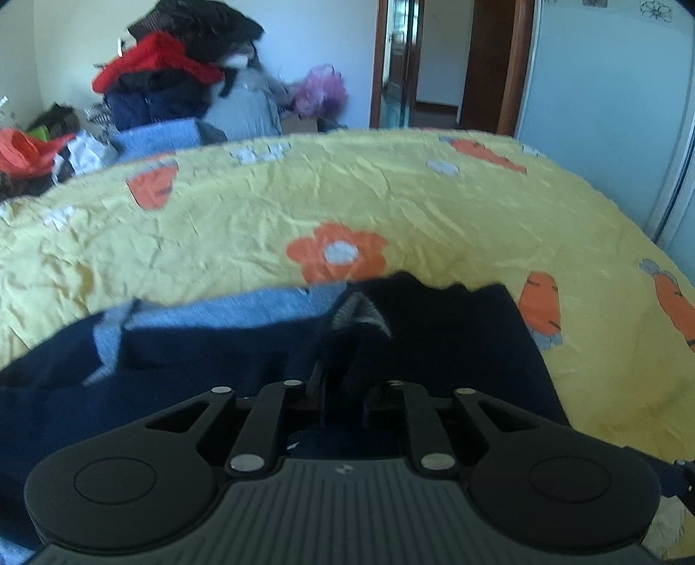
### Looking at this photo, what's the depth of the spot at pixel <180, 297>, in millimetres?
257 millimetres

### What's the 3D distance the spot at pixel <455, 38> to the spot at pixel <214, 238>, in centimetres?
412.0 centimetres

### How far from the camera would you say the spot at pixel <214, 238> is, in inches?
12.8 inches

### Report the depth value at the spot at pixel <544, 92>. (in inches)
35.9 inches

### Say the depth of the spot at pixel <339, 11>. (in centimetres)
153.6 centimetres

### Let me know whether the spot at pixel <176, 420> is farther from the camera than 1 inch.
yes

